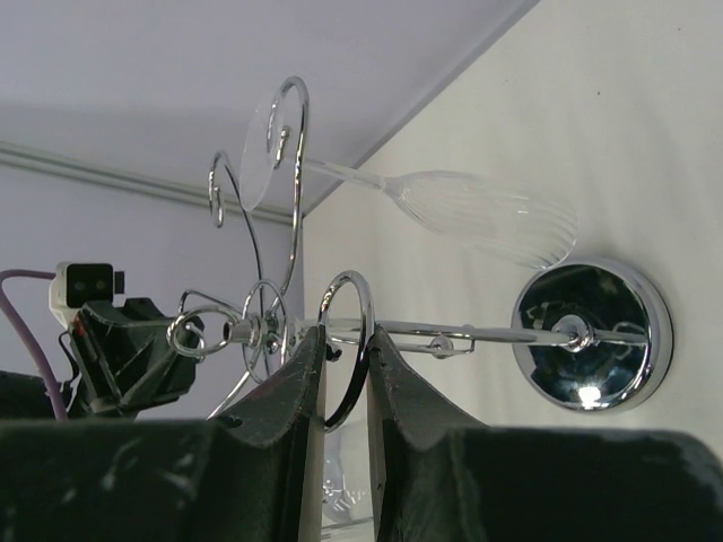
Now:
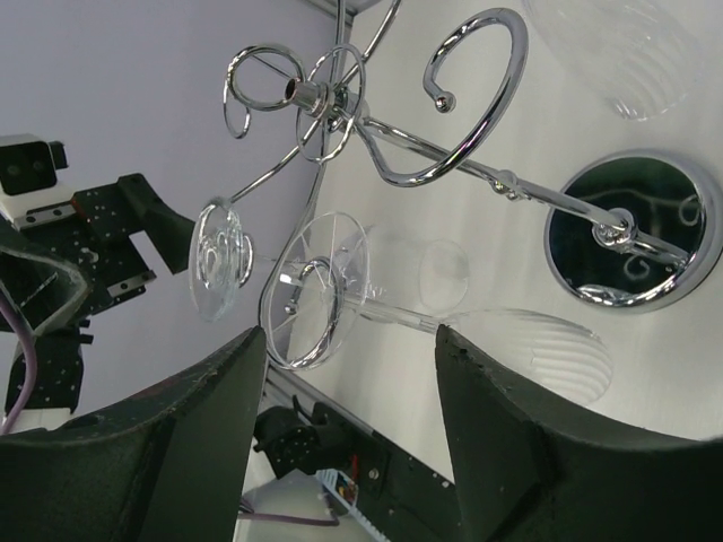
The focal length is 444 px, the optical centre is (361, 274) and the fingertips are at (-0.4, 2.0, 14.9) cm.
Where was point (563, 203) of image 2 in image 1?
[511, 339]
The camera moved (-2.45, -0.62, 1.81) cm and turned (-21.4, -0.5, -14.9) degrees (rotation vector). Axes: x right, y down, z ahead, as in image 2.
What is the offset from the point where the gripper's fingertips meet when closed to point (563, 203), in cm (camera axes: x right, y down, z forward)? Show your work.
Match in image 1: (511, 339)
Lens distortion: small
With the camera's turn undone = (511, 339) rotated by (21.4, 0.5, 14.9) degrees = (515, 210)
Disparity in x = 515 − 563 = -48 px
Pixels from centre = 515 − 361 = 154 px
Depth = (focal length × move right − pixels from centre × move ahead) / disparity = (444 × (-2.45) − 154 × 1.81) / (-48) = (-1087.8 − 278.74) / (-48) = -1366.54 / (-48) = 28.5 cm
Right of the camera = (x − centre x) × depth / focal length = (563 − 361) × 28.5 / 444 = 13.0 cm
Down from the camera = (y − centre y) × depth / focal length = (203 − 274) × 28.5 / 444 = -4.6 cm
From the fingertips = (right, down, depth) − fingertips = (13.0, -4.6, 28.5) − (-0.4, 2.0, 14.9) = (13.4, -6.6, 13.6) cm
Is that point where the fingertips would close? no
